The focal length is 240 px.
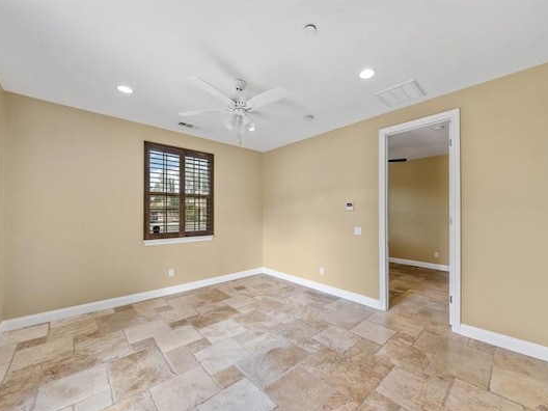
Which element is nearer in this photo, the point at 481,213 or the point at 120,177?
the point at 481,213

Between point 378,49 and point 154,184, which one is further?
point 154,184

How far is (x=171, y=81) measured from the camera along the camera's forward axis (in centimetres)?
277

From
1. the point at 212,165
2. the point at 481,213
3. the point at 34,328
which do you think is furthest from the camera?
the point at 212,165

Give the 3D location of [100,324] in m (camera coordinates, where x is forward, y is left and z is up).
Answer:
(3.19, 2.15, -1.50)

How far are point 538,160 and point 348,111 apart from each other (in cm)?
215

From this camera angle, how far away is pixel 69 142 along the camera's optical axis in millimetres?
3530

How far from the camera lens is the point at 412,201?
6005 mm

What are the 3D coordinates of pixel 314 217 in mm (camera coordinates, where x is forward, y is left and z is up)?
(4390, -790, -228)

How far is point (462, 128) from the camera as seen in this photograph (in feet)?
8.49

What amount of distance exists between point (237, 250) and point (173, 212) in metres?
1.49

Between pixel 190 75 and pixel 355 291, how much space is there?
3.62 meters

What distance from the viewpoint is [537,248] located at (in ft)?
6.82

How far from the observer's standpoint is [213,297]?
4.03m

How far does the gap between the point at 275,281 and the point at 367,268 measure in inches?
77.8

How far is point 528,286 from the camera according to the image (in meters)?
2.11

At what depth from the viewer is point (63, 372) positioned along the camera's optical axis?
228 cm

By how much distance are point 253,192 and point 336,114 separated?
2.63 m

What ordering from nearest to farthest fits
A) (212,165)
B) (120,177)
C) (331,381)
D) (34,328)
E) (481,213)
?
(331,381) < (481,213) < (34,328) < (120,177) < (212,165)

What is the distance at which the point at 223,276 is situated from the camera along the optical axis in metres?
4.88

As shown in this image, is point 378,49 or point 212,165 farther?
point 212,165

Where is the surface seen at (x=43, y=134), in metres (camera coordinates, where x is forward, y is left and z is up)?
(3.39, 2.93, 0.90)

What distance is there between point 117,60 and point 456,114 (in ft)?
11.8
